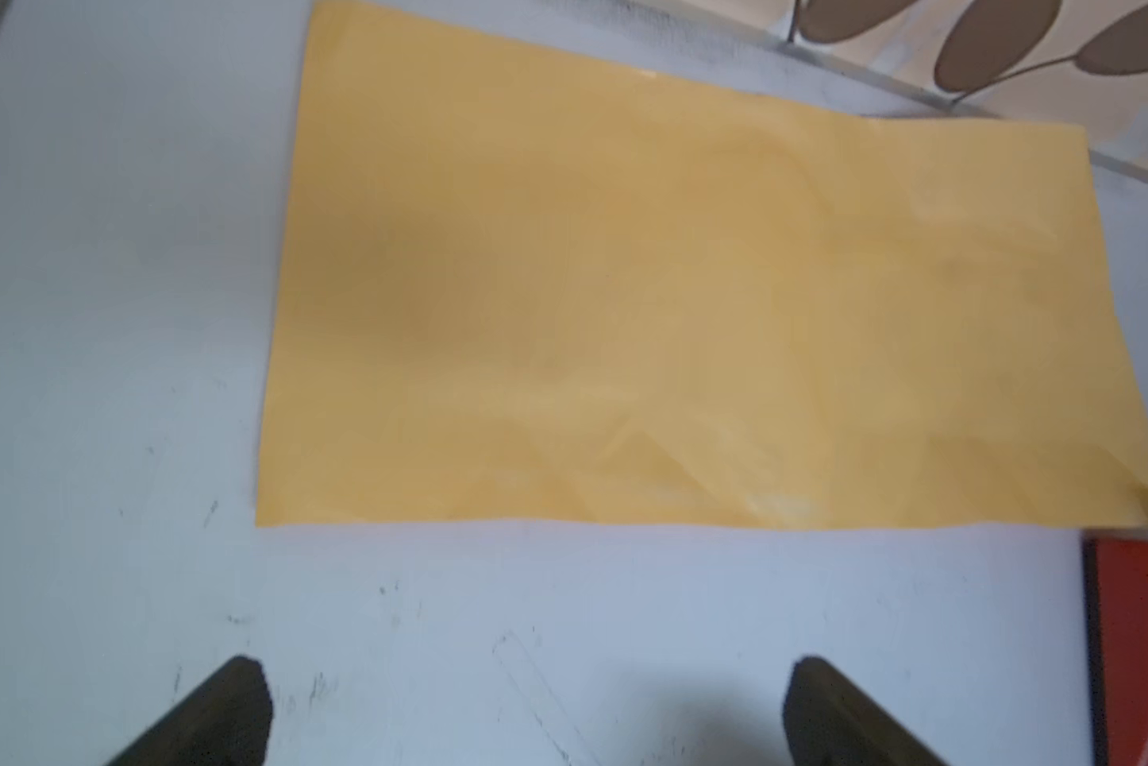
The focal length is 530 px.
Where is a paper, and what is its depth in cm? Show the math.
Pixel: (673, 306)
Edges: (718, 525), (721, 88)
Size in pixels = sqrt((721 - 718)^2 + (525 - 88)^2) = 437 px
Real size ≈ 27.4 cm
Depth = focal length * real size / size in pixels = 530 * 27.4 / 437 = 33.2 cm
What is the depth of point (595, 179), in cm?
33.0
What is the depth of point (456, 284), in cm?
29.2
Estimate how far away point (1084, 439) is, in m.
0.377
